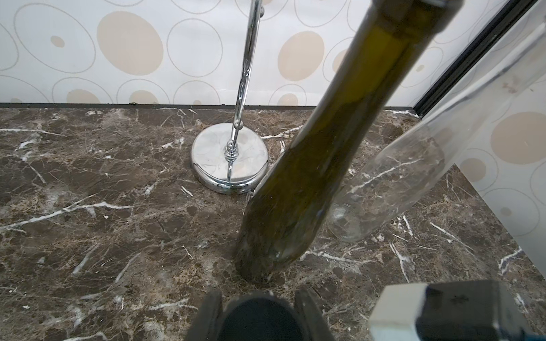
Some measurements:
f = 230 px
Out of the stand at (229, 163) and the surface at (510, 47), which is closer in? stand at (229, 163)
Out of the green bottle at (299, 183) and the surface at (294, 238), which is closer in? green bottle at (299, 183)
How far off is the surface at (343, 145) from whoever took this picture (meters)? 0.129
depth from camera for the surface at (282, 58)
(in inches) 19.5
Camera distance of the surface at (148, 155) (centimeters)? 38.5
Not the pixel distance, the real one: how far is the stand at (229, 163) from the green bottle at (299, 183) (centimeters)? 26.1
